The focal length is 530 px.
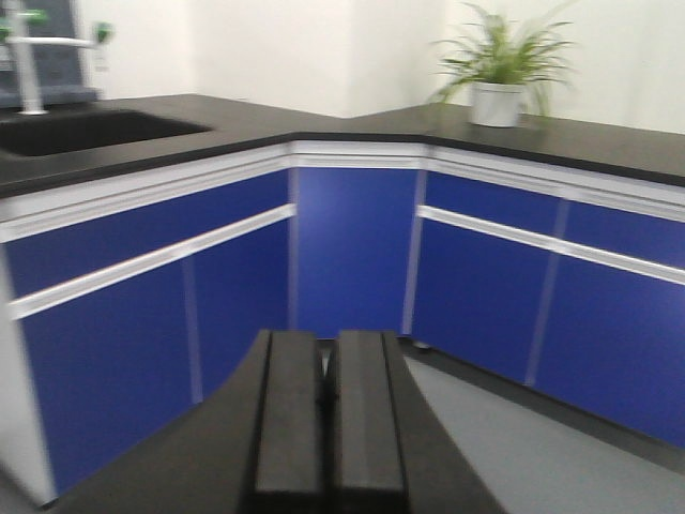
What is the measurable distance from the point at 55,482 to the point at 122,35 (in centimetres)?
130.0

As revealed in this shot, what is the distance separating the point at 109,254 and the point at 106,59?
35.63 inches

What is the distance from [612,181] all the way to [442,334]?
26.02 inches

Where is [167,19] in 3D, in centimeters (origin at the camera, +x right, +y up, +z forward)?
(-54.9, 72.8, 181.7)

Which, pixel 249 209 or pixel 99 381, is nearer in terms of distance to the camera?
pixel 99 381

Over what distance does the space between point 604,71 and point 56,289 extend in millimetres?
1739

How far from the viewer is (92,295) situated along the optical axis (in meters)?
1.035

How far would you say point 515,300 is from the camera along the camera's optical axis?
146.0 centimetres

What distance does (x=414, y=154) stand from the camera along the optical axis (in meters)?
1.489

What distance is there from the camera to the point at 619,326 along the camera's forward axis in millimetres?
1317

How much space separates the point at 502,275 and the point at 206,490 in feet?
4.865

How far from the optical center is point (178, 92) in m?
1.917

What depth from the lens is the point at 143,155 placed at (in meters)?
1.059

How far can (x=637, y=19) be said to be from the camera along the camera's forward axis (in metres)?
1.683

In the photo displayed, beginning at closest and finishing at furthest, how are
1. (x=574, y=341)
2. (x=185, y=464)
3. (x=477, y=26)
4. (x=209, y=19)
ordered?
(x=185, y=464), (x=574, y=341), (x=209, y=19), (x=477, y=26)

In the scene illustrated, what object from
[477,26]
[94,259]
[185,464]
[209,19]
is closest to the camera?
[185,464]

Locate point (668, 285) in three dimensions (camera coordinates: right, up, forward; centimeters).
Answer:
(78.0, -11.8, 123.0)

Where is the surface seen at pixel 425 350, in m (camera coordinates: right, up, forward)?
(0.326, -0.396, 1.802)

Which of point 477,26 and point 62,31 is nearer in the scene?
point 62,31

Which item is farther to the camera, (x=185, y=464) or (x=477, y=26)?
(x=477, y=26)

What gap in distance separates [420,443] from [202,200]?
3.843 ft

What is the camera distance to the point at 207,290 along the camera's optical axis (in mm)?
1281

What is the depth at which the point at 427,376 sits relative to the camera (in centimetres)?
167.2
